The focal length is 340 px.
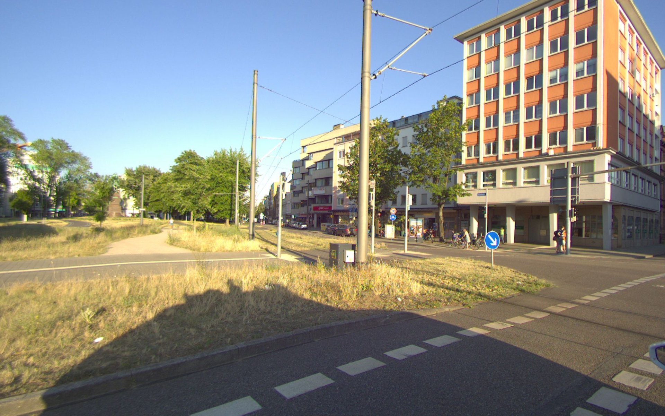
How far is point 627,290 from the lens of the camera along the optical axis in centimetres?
731

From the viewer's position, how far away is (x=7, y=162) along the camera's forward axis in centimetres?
7596

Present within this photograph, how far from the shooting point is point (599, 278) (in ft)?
29.0

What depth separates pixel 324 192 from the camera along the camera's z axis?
259 feet

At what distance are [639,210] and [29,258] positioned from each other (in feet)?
179

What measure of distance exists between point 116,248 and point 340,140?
2195 inches

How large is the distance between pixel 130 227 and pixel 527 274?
3347 centimetres

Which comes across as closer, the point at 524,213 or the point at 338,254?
the point at 338,254

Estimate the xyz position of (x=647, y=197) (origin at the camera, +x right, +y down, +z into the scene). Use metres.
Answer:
(38.01, -1.48, 41.51)

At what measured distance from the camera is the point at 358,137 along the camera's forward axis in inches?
360

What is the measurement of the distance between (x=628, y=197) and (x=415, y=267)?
38.1 metres

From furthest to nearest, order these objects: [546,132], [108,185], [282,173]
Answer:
1. [546,132]
2. [108,185]
3. [282,173]

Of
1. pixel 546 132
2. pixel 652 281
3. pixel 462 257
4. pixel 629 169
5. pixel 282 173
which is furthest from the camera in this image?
pixel 629 169

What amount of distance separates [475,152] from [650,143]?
2762 cm

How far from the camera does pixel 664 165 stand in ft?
174

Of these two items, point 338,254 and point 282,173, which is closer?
point 338,254

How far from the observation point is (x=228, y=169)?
70.6 metres

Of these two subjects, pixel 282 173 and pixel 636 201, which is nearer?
pixel 282 173

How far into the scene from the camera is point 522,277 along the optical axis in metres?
8.41

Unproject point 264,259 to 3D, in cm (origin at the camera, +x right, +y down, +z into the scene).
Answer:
(-204, 134, 979)

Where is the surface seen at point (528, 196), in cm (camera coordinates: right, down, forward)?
(1868, -127, 3290)

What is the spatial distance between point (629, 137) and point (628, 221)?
29.5 feet

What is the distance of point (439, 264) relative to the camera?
35.7 ft
